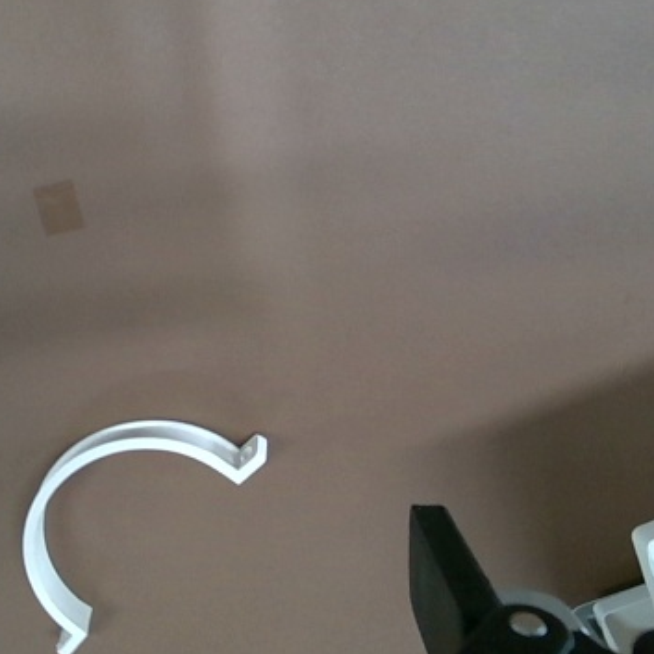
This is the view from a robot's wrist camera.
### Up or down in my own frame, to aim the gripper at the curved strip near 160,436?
Move down.

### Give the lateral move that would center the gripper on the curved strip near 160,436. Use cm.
Around 4.4 cm to the left.

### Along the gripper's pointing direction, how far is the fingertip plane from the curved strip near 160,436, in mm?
It's 280 mm.

